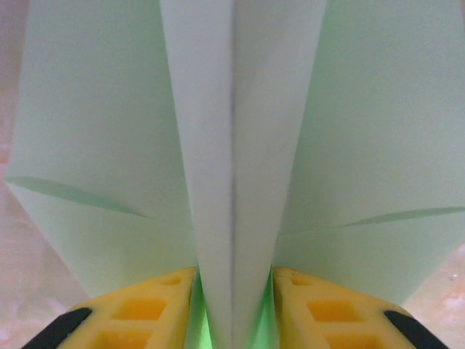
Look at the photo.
Projected onto the approach axis, the distance from the fingertips to the paper plane at pixel (232, 145) comes to 8 millimetres.
In the gripper's camera frame, the direction toward the paper plane at pixel (232, 145) is up.
To be in line with the paper plane at pixel (232, 145), the fingertips should slide 1 millimetre left.
